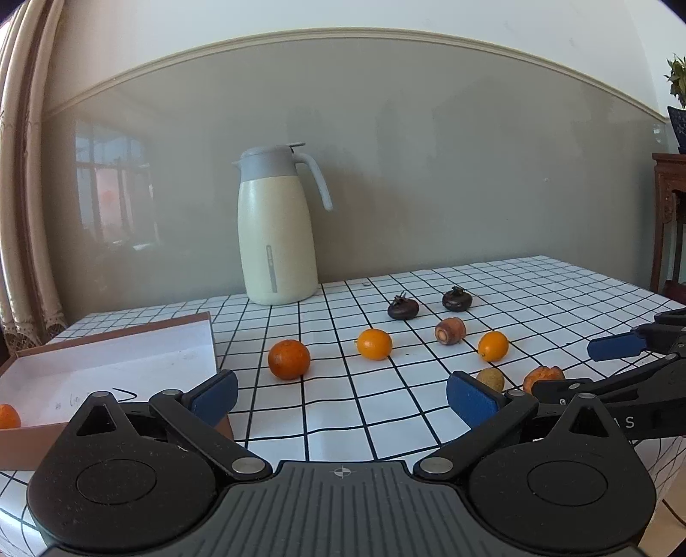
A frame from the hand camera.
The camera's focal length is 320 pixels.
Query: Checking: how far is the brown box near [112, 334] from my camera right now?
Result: 13.6 in
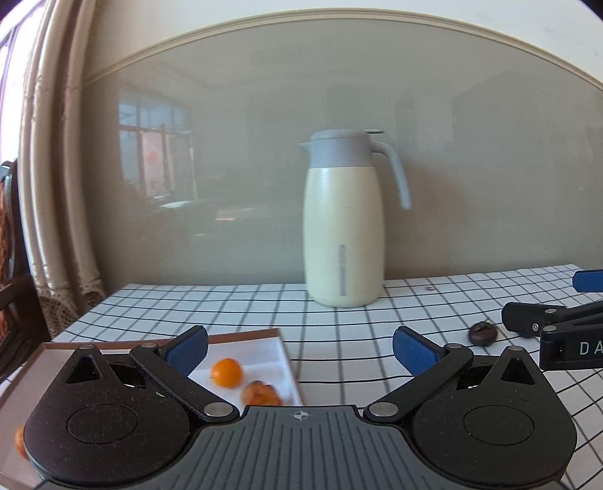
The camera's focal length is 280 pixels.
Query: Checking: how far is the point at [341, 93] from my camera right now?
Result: 18.4 in
